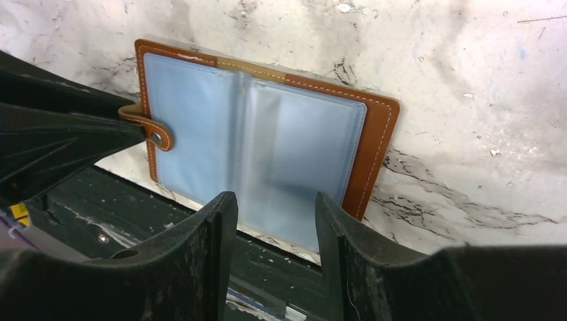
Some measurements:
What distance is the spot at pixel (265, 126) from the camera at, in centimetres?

That's 16.1cm.

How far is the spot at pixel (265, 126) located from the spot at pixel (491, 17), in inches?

About 4.3in apart.

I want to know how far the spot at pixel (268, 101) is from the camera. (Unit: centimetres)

The depth is 15.5cm.

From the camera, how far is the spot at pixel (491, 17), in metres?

Depth: 0.110m.

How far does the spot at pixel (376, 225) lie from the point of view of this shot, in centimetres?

Somewhere near 16.4cm.

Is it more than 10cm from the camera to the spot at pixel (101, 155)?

yes

